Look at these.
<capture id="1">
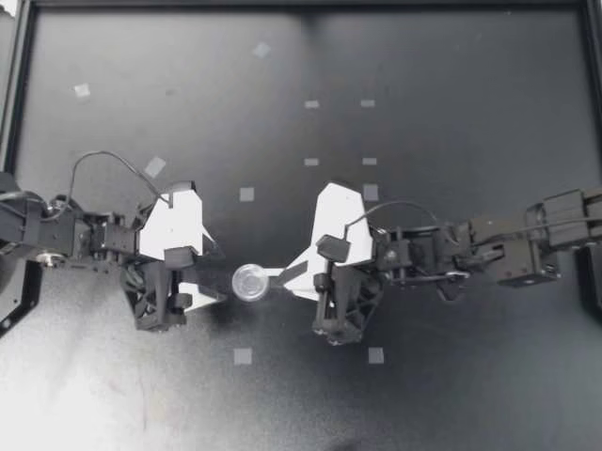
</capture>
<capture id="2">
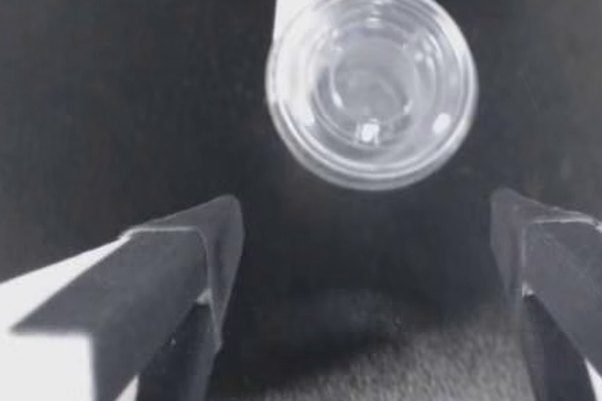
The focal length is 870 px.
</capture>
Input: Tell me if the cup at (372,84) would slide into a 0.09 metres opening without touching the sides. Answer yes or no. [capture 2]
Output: yes
